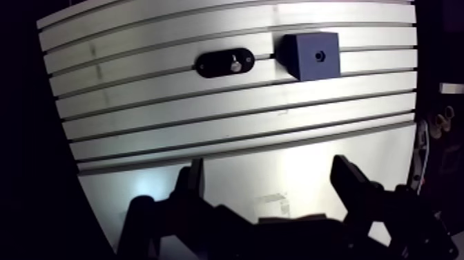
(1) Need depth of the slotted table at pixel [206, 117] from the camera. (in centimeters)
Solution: 50.8cm
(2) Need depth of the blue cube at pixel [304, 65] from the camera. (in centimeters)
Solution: 39.9cm
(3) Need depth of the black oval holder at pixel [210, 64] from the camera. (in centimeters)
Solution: 45.0cm
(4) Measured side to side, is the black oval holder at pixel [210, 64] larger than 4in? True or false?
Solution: false
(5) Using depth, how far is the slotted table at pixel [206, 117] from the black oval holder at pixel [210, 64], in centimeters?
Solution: 10.7cm
